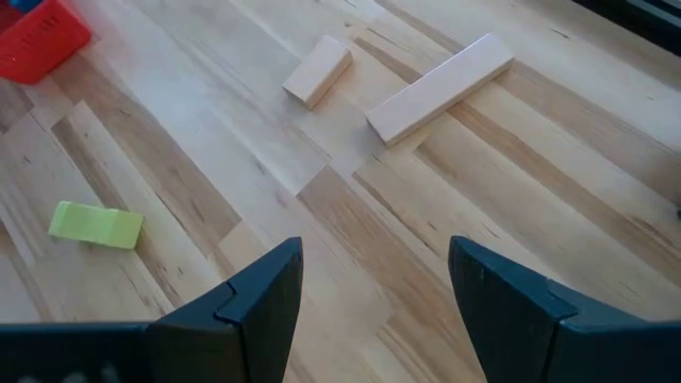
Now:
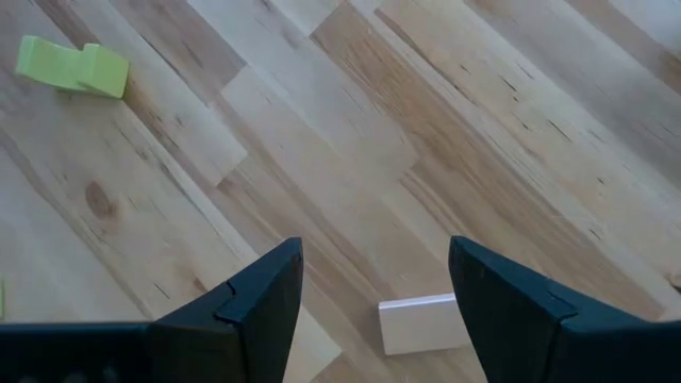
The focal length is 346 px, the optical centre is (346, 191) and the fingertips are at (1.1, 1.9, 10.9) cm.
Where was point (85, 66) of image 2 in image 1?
[105, 228]
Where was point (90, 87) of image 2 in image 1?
[108, 242]
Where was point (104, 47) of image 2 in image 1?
[124, 209]
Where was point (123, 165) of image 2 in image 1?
[128, 310]
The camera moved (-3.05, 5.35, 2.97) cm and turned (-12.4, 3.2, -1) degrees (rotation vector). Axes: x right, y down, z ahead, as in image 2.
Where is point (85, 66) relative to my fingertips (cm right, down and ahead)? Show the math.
Same point in image 1: (105, 228)
Lens distortion: small
Corrected for the turn = (105, 228) rotated by (12.4, -3.2, 1) degrees = (75, 148)
Parallax in y = 148 - 66 = 82 px
Pixels from centre = 148 - 191 = -43 px
Depth = (focal length * move down - pixels from centre * move ahead) / parallax = (346 * 5.35 - (-43) * 2.97) / 82 = (1851.1 - (-127.71)) / 82 = 1978.81 / 82 = 24.1 cm
Right of the camera ≈ -18.5 cm
Down from the camera ≈ -8.9 cm
From the fingertips = (right, down, depth) - fingertips = (-18.5, -8.9, 24.1) - (1.1, 1.9, 10.9) = (-19.6, -10.8, 13.2) cm
If I closed now, would that point be between the fingertips? no
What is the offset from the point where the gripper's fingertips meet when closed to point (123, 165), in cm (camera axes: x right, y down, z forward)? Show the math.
Same point in image 1: (128, 310)
Lens distortion: small
Corrected for the turn = (128, 310) rotated by (12.4, -3.2, 1) degrees = (110, 230)
Parallax in y = 230 - 165 = 65 px
Pixels from centre = 230 - 191 = 39 px
Depth = (focal length * move down - pixels from centre * move ahead) / parallax = (346 * 5.35 - 39 * 2.97) / 65 = (1851.1 - 115.83) / 65 = 1735.27 / 65 = 26.7 cm
Right of the camera ≈ -17.4 cm
Down from the camera ≈ -2.0 cm
From the fingertips = (right, down, depth) - fingertips = (-17.4, -2.0, 26.7) - (1.1, 1.9, 10.9) = (-18.5, -3.9, 15.8) cm
If I closed now, would that point be between the fingertips? no
